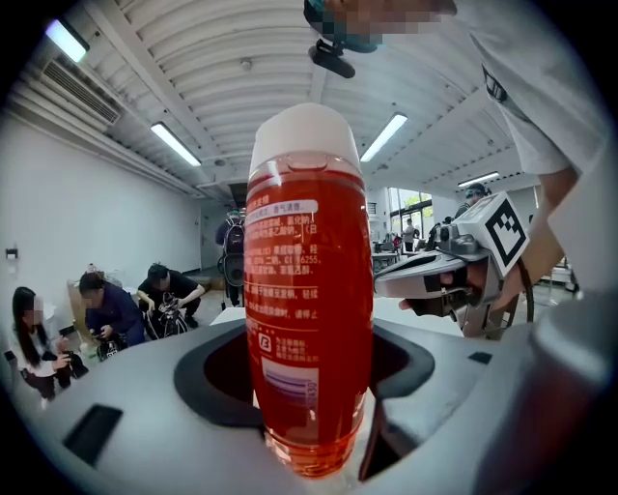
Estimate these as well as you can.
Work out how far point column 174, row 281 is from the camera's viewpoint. Roughly 125.8 centimeters from the viewpoint.
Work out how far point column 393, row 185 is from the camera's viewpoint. Roughly 358.8 centimeters from the viewpoint.
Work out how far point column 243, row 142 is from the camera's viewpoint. Roughly 216.6 centimeters from the viewpoint.
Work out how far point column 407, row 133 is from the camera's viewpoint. Roughly 182.5 centimeters from the viewpoint.
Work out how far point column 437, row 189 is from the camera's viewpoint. Roughly 363.8 centimeters from the viewpoint.
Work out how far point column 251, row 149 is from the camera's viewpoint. Roughly 239.1 centimeters from the viewpoint.
